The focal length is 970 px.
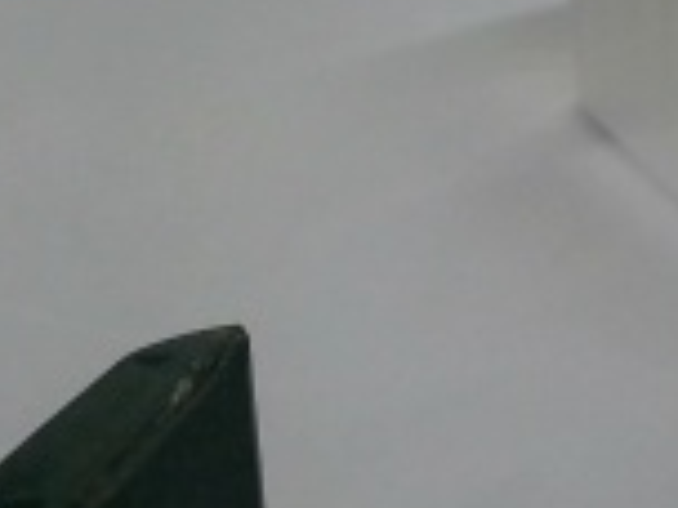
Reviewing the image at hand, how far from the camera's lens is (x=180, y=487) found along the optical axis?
82mm

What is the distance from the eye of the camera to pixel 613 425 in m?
0.202

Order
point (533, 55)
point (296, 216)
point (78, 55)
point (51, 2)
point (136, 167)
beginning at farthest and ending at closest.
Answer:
point (51, 2)
point (78, 55)
point (533, 55)
point (136, 167)
point (296, 216)

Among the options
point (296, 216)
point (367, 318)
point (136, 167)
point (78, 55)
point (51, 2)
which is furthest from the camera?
point (51, 2)

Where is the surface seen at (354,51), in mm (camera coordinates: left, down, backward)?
(-7, -66, -329)

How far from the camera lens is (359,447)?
20.7cm

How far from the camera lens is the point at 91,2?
370 mm

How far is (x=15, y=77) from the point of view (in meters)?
0.336

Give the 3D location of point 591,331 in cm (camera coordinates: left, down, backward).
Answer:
(-5.9, 1.8, -22.3)

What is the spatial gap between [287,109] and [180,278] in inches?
3.02

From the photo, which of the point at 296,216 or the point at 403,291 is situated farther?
the point at 296,216

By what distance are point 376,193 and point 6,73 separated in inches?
5.39

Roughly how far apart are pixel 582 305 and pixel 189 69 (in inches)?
6.34

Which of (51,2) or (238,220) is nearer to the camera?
(238,220)

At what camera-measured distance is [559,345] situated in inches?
8.70

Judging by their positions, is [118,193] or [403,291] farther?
[118,193]

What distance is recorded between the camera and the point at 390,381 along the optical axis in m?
0.220

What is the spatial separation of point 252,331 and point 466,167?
81mm

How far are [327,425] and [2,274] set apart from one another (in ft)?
0.327

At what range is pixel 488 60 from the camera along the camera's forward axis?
31.8 cm

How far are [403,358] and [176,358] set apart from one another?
13.7 cm

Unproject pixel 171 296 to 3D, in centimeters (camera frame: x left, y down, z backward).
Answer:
(3.9, 1.1, -25.0)

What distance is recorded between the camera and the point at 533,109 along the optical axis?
0.295 meters
